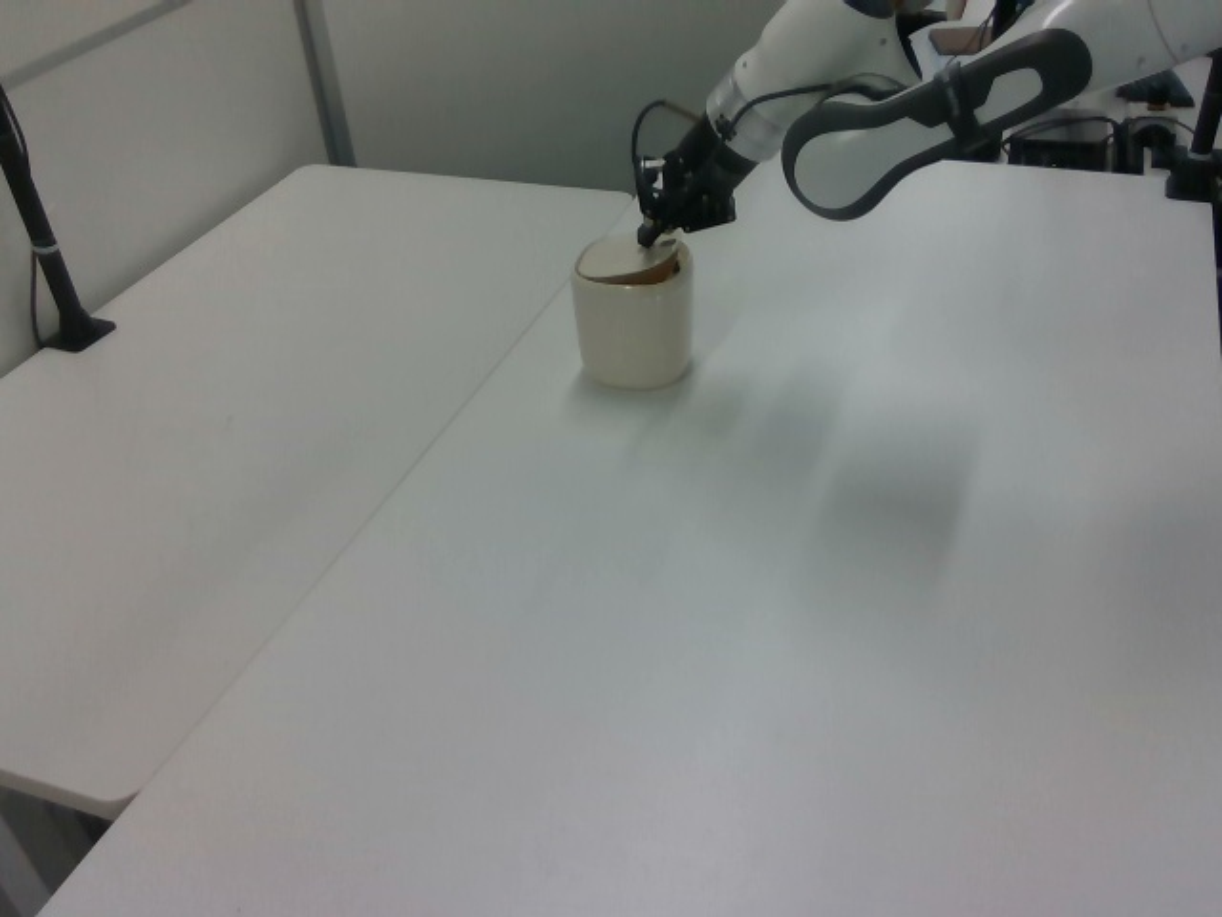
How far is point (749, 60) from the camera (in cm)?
107.5
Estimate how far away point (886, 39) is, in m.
1.013
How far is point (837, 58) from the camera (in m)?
1.019
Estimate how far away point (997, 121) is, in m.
0.923
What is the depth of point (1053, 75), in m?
0.891
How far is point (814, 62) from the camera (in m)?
1.024
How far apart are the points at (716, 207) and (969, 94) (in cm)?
35.4
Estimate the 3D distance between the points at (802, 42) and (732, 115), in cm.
10.0
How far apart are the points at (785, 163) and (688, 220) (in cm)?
22.9
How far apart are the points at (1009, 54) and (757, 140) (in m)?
0.263
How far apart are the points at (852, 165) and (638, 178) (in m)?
0.275
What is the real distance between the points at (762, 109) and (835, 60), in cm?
8.2
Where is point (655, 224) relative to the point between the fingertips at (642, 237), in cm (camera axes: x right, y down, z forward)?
1.3, -0.8, -3.4
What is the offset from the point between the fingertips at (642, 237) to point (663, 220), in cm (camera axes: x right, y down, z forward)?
2.1, -1.1, -4.0
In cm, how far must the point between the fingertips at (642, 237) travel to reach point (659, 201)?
5.2
